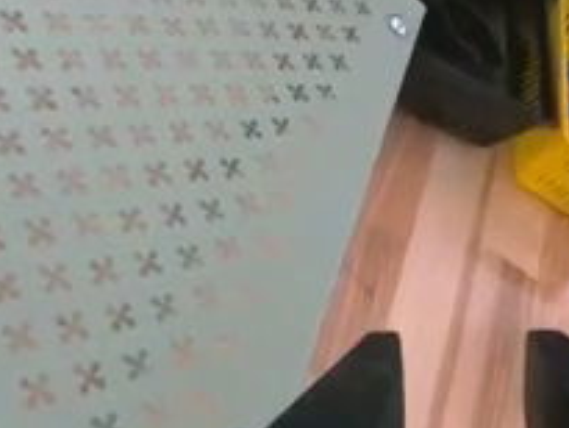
Comparing the point at [262, 254] and the point at [448, 137], the more distant object is the point at [448, 137].
The distance from the camera to the point at [62, 154] is 22 cm.
The distance from the camera to the point at [156, 295] is 21 cm.
In the real scene, the point at [392, 326] and the point at [448, 137] are separated by 15 cm, point to point.
The distance separating the point at [262, 254] and the point at [6, 1] is roughly 9 cm.
